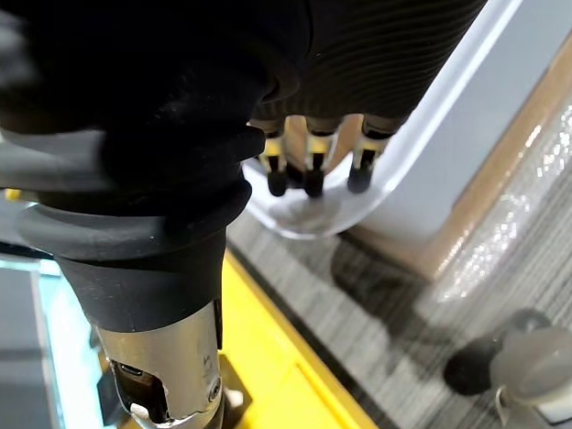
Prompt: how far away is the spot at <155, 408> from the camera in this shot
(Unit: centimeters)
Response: Depth: 7.9 centimeters.

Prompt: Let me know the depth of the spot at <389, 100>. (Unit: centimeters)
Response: The camera is 9.0 centimeters from the spot at <389, 100>.

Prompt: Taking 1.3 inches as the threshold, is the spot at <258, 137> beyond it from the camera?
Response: Yes

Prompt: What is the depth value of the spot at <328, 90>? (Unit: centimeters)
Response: Approximately 8.6 centimeters.

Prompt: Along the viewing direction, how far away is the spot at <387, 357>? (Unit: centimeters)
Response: 55.7 centimeters or so.

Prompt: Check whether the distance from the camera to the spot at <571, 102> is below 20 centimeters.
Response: No

